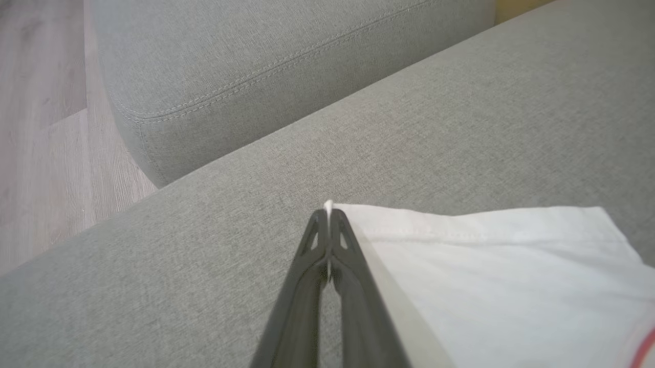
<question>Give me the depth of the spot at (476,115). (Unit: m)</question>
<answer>0.158</answer>
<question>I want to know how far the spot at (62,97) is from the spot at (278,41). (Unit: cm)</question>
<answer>100.5</answer>
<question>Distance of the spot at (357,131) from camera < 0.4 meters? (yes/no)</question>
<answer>Yes.</answer>
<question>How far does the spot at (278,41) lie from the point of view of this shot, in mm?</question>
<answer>261</answer>
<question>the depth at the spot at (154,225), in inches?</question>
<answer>6.1</answer>
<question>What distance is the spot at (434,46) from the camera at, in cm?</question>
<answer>32.6</answer>
